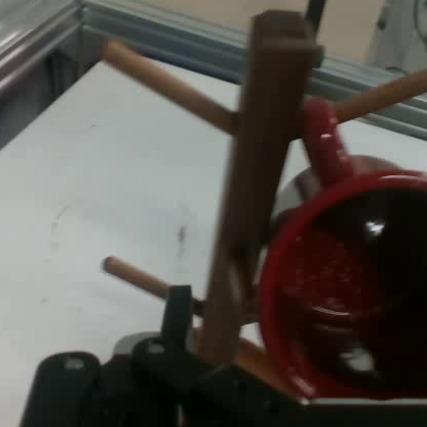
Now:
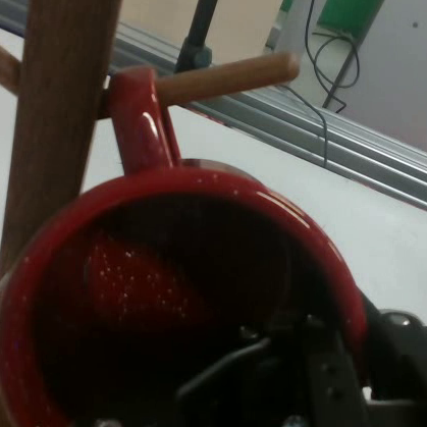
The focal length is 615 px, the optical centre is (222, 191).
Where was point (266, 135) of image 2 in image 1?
[383, 118]
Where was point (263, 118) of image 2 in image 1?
hidden
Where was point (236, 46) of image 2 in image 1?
[345, 36]
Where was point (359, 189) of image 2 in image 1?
out of view
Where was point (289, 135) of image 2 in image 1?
[406, 115]
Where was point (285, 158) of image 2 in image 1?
[405, 140]
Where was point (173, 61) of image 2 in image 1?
hidden
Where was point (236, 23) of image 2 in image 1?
[344, 14]
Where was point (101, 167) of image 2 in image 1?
hidden
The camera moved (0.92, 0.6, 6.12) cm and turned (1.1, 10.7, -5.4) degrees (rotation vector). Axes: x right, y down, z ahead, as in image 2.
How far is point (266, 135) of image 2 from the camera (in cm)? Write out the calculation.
In image 1: (383, 118)
Lens distortion: small
Without the rotation = (383, 118) rotated by (-1.1, -10.7, 5.4) degrees = (270, 142)
Disparity in y = 142 - 135 = 7 px, too small to triangulate
Estimated depth: about 90.3 cm
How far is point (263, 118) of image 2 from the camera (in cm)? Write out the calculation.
In image 1: hidden, so can't triangulate
Estimated depth: about 89.1 cm
